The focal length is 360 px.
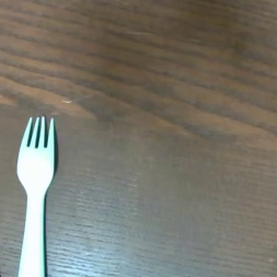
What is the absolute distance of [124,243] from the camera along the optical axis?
26.2 centimetres

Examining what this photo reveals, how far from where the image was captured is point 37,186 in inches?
10.14

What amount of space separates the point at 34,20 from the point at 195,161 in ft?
0.525

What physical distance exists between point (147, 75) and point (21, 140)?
10.6 cm

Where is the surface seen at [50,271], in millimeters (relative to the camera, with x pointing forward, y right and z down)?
(260, -65, 98)

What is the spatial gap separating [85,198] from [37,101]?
81 mm

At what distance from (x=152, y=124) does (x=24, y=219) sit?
11.9cm

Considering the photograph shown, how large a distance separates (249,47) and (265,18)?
2.6cm

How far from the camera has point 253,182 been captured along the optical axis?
266 millimetres

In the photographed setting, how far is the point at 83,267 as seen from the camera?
26.0 cm

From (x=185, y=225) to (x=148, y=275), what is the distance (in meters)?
0.047

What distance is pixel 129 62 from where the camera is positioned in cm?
27.0

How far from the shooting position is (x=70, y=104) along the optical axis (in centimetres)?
26.8

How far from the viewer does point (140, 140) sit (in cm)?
26.7

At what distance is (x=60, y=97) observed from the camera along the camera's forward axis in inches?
10.54

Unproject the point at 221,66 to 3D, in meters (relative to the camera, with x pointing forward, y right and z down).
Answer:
(0.271, 0.063, -0.054)

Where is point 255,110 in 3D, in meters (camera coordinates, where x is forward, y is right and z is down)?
(0.269, 0.089, -0.021)

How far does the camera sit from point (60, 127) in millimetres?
266
